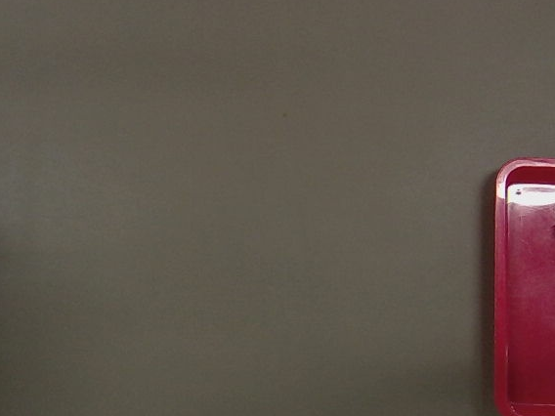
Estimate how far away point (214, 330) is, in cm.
85.0
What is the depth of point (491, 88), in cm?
88.2
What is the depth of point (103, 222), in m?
0.867
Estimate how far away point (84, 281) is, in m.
0.853
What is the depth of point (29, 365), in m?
0.843
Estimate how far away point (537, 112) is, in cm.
87.9
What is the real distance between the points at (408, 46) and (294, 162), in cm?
21.8
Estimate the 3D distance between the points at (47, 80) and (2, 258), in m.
0.242
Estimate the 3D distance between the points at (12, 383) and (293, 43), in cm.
56.9
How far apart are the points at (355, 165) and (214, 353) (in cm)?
30.4
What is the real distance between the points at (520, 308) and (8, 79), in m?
0.726
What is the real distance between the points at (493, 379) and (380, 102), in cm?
38.3
